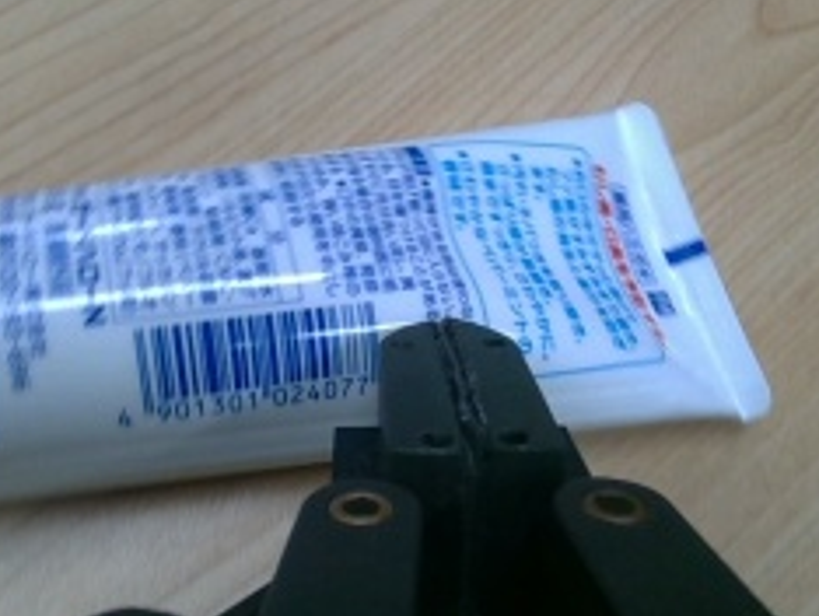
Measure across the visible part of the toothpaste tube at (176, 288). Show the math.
True span ≈ 4.6 cm
Edges: (164, 176), (198, 475)
Apparent span = √((198 - 164)² + (475 - 176)²) = 301 px
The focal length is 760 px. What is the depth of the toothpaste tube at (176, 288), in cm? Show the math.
Distance from the camera = focal length · true span / apparent span = 760 · 4.6 / 301 = 11.6 cm
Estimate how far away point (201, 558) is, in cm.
11.8
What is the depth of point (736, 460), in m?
0.128
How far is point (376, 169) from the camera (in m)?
0.126
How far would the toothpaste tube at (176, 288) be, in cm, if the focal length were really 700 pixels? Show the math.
Distance from the camera = focal length · true span / apparent span = 700 · 4.6 / 301 = 10.7 cm
